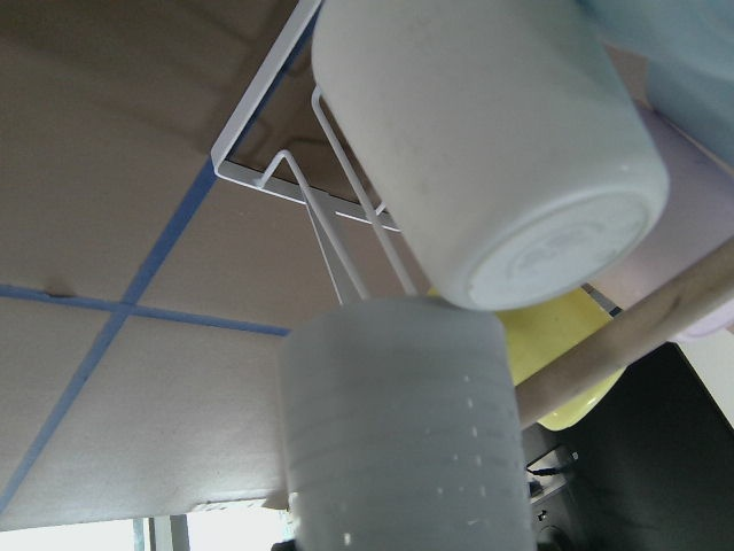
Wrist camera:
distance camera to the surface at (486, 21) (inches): 4.5
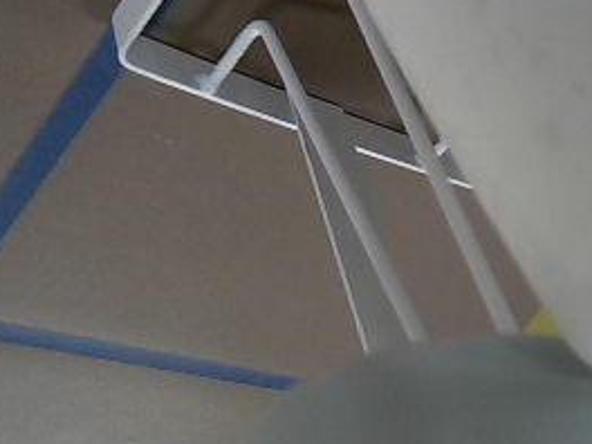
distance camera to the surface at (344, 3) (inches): 11.0
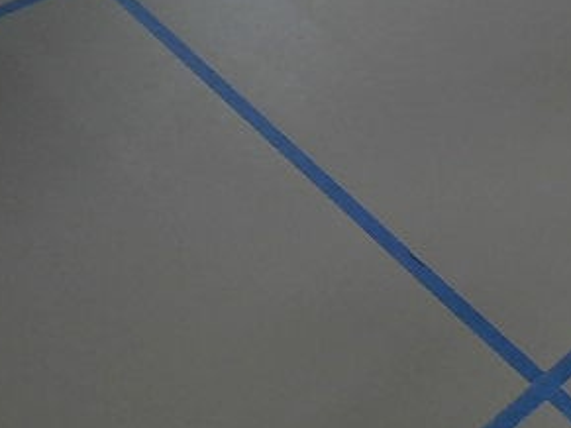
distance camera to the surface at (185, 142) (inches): 20.6
